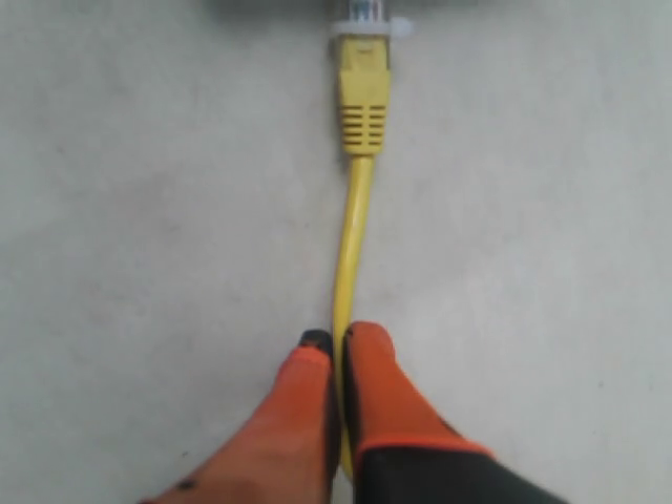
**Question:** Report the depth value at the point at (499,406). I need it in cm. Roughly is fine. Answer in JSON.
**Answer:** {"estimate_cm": 17}

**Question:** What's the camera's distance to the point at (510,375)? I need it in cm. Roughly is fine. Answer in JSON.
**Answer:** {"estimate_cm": 17}

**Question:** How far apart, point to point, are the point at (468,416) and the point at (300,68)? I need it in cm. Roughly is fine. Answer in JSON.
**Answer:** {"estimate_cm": 12}

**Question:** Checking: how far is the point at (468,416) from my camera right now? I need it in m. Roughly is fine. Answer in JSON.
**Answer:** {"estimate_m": 0.17}

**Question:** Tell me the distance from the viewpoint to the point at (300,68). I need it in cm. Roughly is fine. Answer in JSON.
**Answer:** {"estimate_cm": 13}

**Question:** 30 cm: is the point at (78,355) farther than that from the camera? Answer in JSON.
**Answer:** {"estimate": false}

